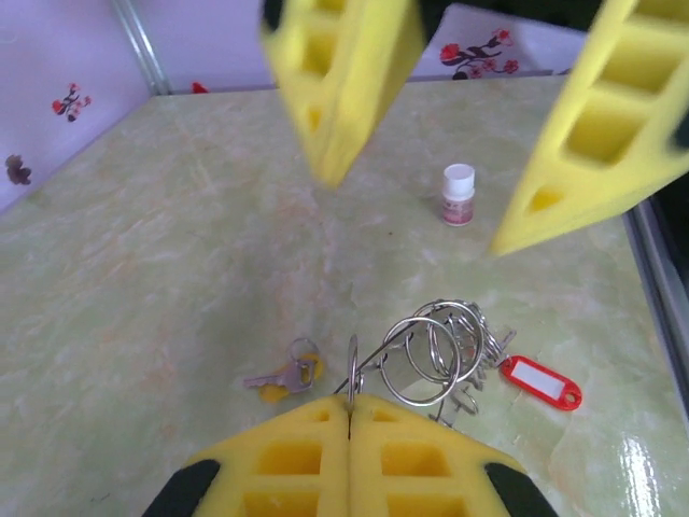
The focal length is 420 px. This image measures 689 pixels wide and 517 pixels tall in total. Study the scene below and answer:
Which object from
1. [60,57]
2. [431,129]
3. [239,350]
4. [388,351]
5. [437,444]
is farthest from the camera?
[60,57]

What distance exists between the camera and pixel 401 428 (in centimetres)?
7.5

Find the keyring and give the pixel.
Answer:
(431, 350)

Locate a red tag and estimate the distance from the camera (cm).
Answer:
(540, 383), 26.5 cm

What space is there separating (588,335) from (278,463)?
28.0 cm

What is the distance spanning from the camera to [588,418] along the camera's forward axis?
0.25 metres

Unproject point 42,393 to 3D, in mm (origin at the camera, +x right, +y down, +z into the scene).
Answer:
(-234, 105, 324)

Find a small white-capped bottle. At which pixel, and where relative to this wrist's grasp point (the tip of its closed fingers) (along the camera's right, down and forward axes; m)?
(458, 194), offset (0.097, -0.085, 0.269)

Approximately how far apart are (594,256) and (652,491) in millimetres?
175

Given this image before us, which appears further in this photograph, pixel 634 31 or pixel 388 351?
pixel 388 351

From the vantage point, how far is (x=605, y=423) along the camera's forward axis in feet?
0.80

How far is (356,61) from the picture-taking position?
0.302 ft

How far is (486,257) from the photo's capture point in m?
0.35

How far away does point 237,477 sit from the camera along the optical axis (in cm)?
6.1

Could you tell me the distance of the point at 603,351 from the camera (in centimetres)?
27.8

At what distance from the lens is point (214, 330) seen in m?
0.34

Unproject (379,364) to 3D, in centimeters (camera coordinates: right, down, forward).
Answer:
(2.4, 7.3, 28.8)

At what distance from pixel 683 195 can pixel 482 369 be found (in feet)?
0.79

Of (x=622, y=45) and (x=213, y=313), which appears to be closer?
(x=622, y=45)

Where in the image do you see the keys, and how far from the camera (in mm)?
(282,377), 298 mm

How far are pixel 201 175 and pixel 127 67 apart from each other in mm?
368
